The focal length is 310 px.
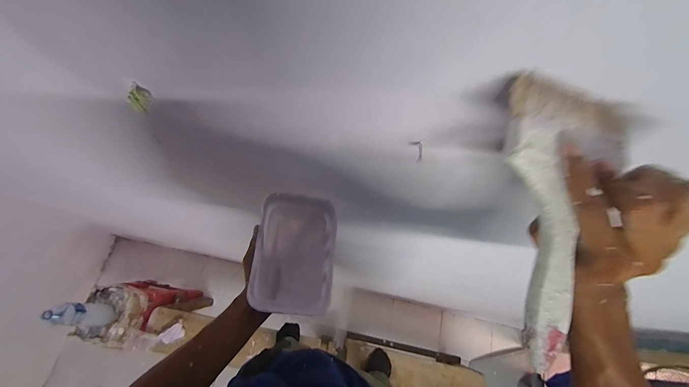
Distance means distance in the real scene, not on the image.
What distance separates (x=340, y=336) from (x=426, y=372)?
560 millimetres

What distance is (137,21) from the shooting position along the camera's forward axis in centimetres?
43.0

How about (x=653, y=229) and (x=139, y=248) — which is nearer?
(x=653, y=229)

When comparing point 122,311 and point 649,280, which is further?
point 122,311

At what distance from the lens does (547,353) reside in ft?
0.636

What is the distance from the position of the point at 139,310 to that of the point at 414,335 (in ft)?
4.541

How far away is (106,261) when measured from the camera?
167.7 cm

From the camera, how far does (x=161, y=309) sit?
137.2cm

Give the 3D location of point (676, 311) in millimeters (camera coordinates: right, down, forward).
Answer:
(1007, 359, 957)

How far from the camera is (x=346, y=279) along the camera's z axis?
1.730 metres

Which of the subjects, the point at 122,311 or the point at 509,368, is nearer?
the point at 122,311

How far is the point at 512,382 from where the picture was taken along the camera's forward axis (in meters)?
1.619

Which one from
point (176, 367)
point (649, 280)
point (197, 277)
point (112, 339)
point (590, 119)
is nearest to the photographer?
point (590, 119)

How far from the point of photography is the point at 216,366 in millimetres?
440

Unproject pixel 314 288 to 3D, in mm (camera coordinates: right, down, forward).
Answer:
(-45, 143, 474)

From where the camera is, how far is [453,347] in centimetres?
176.1

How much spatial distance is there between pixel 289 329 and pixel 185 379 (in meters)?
0.997

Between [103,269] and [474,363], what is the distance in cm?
207.2

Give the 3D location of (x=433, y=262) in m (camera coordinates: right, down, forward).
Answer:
(0.501, 0.389, 1.768)

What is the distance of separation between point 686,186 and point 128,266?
2.141 meters

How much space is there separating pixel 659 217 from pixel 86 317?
5.660ft

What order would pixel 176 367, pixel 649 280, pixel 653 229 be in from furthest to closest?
pixel 649 280, pixel 176 367, pixel 653 229

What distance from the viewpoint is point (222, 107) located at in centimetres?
66.6
